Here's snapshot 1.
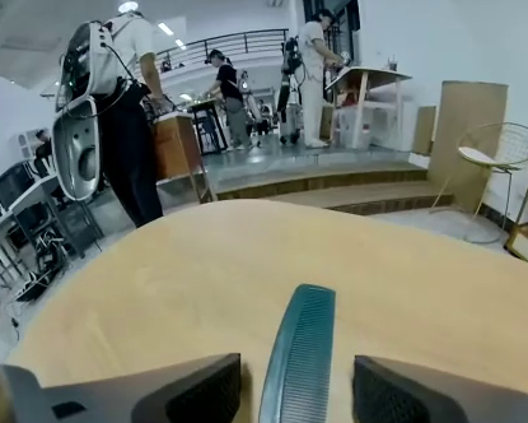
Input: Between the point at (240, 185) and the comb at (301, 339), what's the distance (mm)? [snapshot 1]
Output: 1391 mm
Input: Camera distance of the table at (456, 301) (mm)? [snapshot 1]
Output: 97 mm
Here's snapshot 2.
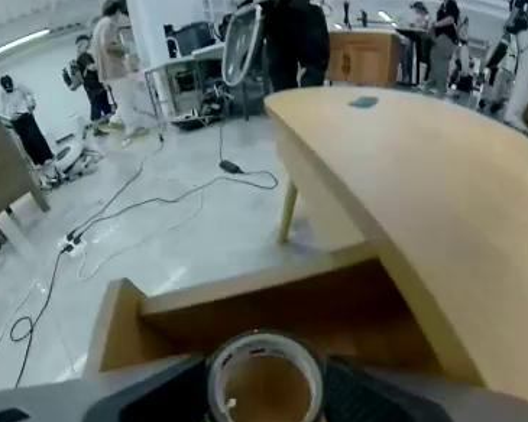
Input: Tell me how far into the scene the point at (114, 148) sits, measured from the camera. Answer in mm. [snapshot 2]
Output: 2124 mm
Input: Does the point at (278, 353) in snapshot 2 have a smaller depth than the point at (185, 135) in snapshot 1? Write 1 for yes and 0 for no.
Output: 1
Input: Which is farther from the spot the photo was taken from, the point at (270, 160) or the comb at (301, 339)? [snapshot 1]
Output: The point at (270, 160)
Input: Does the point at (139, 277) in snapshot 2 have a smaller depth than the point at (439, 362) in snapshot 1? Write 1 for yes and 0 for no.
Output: 0
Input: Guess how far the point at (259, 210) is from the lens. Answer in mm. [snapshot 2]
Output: 900 mm
